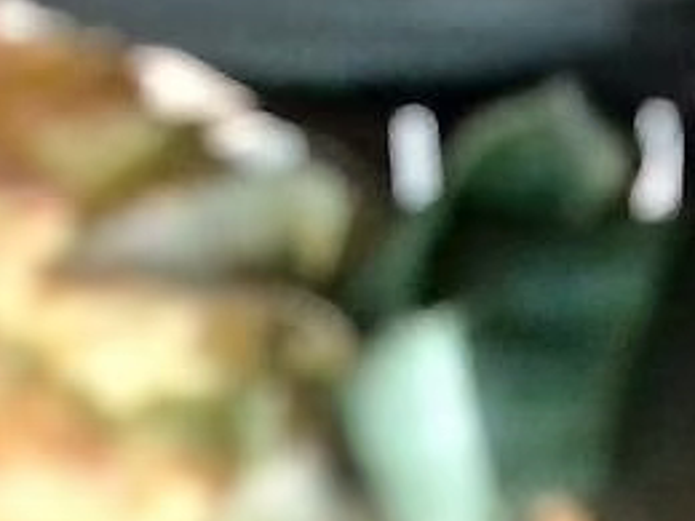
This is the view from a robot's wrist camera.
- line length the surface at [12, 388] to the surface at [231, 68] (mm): 36
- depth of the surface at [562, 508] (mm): 83
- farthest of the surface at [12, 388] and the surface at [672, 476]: surface at [12, 388]
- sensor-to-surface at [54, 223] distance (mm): 87
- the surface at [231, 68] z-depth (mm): 78
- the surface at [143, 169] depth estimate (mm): 93
